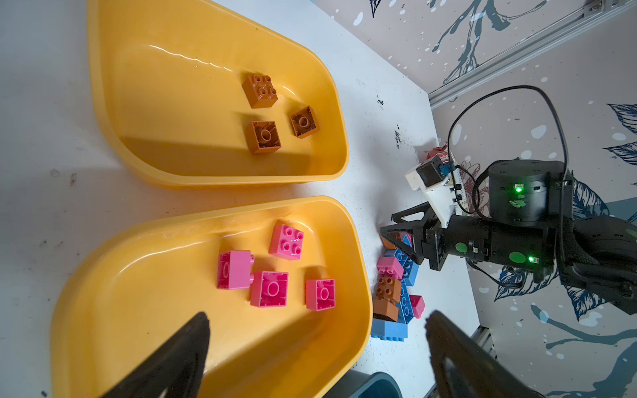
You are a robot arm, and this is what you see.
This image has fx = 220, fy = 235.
Operator: What's the spacing between the jaw tips and the pink lego at pixel (319, 288)? Report lengths in inches. Format: JSON
Robot: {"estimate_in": 7.5}
Operator: For alignment with the small brown lego at pixel (259, 90), what lateral step should the arm take? Report lengths in inches. Format: JSON Positive means right.
Robot: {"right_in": -2.7}
Operator: Is the studded pink cube at pixel (286, 245) less than 15 in away from the gripper tips or not? Format: JSON
Robot: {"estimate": true}
Operator: Where is the small brown lego at pixel (259, 90) vertically relative to where my hand is pointing, in the wrist camera image? Report lengths in inches. Format: JSON Use signs: + is up.
Robot: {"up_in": 2.8}
Operator: How far to go forward till I'm level with the small brown lego at pixel (259, 90)? Report lengths in inches. Format: JSON
Robot: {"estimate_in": 9.1}
